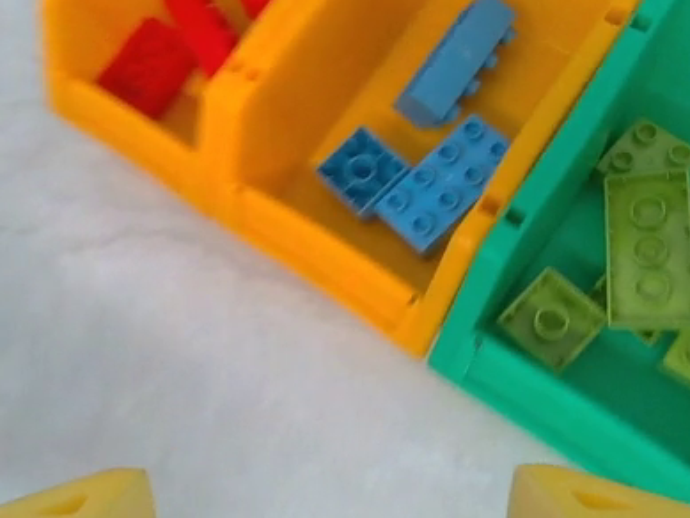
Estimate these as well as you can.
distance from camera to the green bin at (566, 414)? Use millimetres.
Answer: ~257 millimetres
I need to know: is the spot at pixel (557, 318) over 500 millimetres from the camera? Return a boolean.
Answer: False
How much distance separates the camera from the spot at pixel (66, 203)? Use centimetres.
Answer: ~38.1 centimetres
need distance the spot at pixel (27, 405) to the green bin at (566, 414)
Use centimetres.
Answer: ~26.1 centimetres
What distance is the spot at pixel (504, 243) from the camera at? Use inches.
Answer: ~9.6 inches
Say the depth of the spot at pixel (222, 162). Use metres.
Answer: ~0.301 metres
